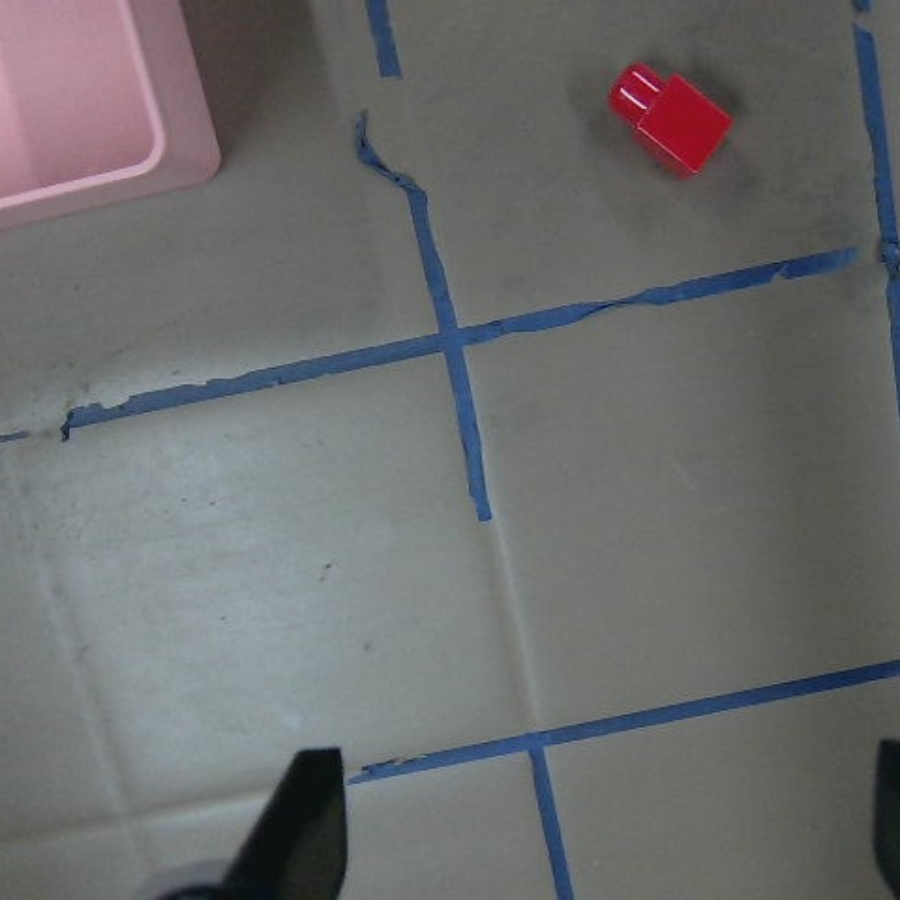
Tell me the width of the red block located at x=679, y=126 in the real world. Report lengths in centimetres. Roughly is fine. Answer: The real-world width of the red block located at x=679, y=126 is close to 3 cm.
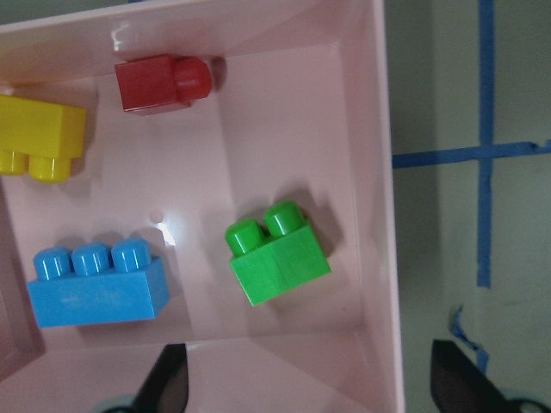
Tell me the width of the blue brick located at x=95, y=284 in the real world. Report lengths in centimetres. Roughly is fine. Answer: The real-world width of the blue brick located at x=95, y=284 is close to 6 cm.
